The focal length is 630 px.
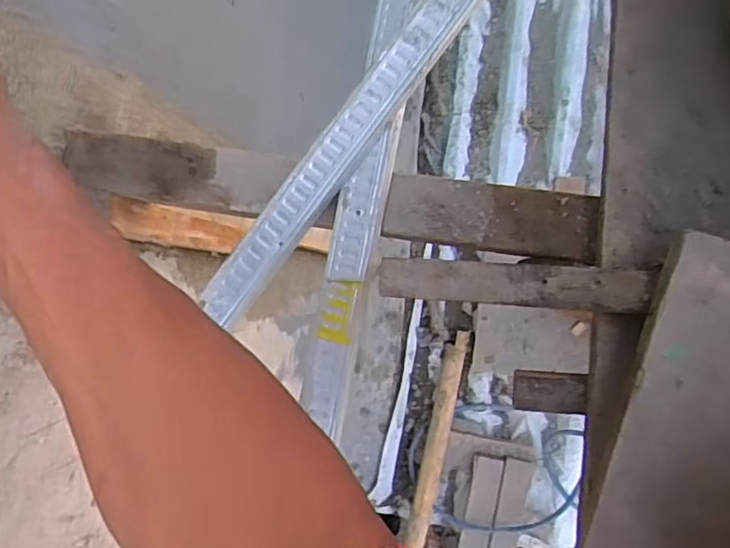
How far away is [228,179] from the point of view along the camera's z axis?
558 millimetres

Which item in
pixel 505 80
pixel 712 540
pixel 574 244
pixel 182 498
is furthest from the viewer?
pixel 505 80

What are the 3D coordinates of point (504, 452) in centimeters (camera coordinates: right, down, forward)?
(50.3, 64.5, 228.8)

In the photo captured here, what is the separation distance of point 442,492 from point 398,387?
0.438m

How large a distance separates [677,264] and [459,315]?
1.890 metres

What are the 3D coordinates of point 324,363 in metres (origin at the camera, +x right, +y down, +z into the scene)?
(-0.033, 0.072, 0.510)

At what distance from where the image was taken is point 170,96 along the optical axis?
2.547ft

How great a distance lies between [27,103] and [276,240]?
237 mm

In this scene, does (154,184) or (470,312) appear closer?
(154,184)

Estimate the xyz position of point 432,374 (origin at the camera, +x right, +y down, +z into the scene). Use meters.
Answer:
(0.243, 0.365, 2.288)

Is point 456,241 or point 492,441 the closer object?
point 456,241

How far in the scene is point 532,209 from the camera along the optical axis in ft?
1.693

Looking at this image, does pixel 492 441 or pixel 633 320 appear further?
pixel 492 441

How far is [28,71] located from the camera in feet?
1.705

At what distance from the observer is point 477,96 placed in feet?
6.932

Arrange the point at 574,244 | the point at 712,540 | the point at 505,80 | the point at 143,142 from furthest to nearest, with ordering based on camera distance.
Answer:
the point at 505,80 > the point at 143,142 > the point at 574,244 > the point at 712,540

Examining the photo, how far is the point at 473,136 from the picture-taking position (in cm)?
214.4

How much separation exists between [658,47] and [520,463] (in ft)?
6.683

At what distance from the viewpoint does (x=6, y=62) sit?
0.493 metres

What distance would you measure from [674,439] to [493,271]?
163 mm

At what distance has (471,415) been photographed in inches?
90.77

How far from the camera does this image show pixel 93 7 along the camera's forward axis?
0.585 m

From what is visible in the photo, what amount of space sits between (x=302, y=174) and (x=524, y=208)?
0.597 ft
